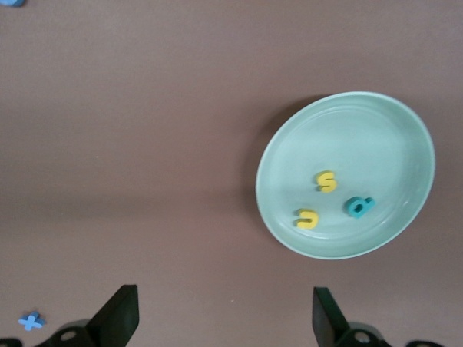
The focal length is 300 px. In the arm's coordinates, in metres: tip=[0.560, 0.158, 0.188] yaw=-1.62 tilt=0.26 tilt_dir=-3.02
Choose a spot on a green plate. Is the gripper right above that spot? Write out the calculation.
Green plate: at (384, 138)
Where the gripper would land: (228, 176)
Gap right in the image: about 0.175 m
Gap up in the image: about 0.043 m
Image right, in the arm's axes = (cos(yaw), sin(yaw)) = (cos(-1.62), sin(-1.62)) = (-0.049, -0.999)
Image up, in the arm's axes = (-sin(yaw), cos(yaw)) = (0.999, -0.049)
Move = gap right * image right + gap up * image up = 0.175 * (-0.049, -0.999) + 0.043 * (0.999, -0.049) = (0.034, -0.177) m
Target = tip + move = (0.560, 0.158) + (0.034, -0.177) = (0.594, -0.019) m
Distance to move = sqrt(0.034^2 + (-0.177)^2) = 0.180 m
Lined up (within 0.02 m)? 0.180 >= 0.02, so no
